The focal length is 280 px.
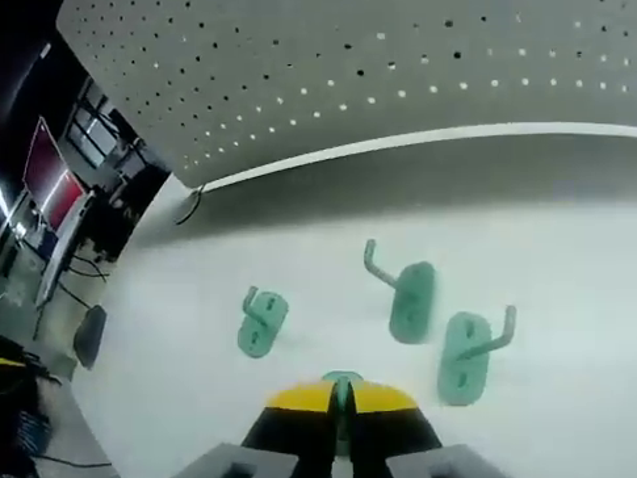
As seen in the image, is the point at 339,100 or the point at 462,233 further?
the point at 339,100

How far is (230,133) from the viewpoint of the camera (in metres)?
0.273

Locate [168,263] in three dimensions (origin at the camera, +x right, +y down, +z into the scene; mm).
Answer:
(-185, 28, 306)

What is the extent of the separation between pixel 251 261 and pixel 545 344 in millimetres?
218

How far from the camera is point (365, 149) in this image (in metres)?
0.253

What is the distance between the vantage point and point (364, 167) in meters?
0.237

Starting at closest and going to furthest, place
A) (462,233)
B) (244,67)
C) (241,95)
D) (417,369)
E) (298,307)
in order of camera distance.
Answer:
(417,369), (462,233), (298,307), (244,67), (241,95)

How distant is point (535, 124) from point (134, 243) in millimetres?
590

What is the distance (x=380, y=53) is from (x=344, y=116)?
0.069 meters

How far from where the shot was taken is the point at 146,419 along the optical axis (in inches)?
6.98

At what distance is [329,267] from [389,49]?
166mm

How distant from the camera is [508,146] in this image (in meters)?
0.177

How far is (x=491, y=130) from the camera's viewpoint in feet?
0.639

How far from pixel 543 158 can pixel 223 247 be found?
0.294 meters

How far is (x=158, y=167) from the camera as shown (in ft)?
7.123

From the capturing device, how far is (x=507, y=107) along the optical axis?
0.165 meters

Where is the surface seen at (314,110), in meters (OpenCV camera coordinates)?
(-0.005, -0.114, 0.230)

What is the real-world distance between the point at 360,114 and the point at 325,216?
0.307 feet

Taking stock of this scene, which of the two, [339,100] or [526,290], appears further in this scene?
[339,100]

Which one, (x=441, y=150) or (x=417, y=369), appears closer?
(x=417, y=369)

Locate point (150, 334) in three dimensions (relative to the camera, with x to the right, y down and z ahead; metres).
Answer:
(-0.180, 0.098, 0.243)

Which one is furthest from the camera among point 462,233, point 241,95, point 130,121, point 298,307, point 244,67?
point 130,121

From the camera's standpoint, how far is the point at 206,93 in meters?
0.233
